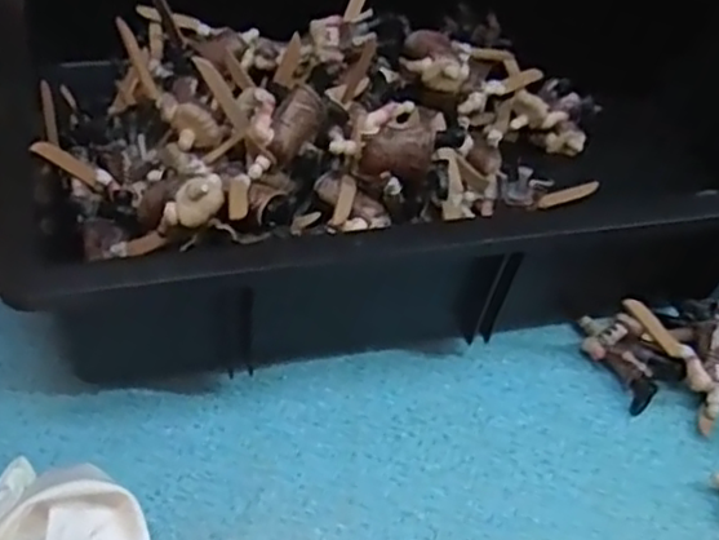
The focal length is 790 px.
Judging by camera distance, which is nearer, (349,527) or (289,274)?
(349,527)

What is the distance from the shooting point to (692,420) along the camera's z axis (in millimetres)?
421

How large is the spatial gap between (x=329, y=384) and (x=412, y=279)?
0.231 feet

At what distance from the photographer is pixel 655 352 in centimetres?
42.2

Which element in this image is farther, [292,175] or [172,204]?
[292,175]

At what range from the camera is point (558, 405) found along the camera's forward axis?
0.419 meters

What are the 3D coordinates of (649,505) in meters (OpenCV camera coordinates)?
(0.143, 0.117, 0.388)

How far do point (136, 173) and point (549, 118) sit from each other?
0.258 m

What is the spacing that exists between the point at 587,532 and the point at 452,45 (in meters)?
0.290

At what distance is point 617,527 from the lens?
0.378 m

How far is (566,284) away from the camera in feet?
1.445

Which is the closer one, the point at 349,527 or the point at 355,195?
the point at 349,527

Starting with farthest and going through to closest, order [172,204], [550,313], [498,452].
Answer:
[550,313] → [498,452] → [172,204]

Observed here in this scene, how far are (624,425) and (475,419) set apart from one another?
0.079 metres

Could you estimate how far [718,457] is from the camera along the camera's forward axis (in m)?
0.409

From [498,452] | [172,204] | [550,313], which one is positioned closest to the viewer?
[172,204]

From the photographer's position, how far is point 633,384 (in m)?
0.419

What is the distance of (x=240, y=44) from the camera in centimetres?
52.9

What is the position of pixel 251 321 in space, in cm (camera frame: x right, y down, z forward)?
(-5.7, 2.7, 40.9)

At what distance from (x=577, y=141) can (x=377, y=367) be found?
0.216 m

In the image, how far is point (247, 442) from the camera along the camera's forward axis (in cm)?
38.1

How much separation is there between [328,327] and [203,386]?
74 millimetres

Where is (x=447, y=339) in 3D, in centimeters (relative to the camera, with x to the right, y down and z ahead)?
(4.7, 3.9, 43.1)
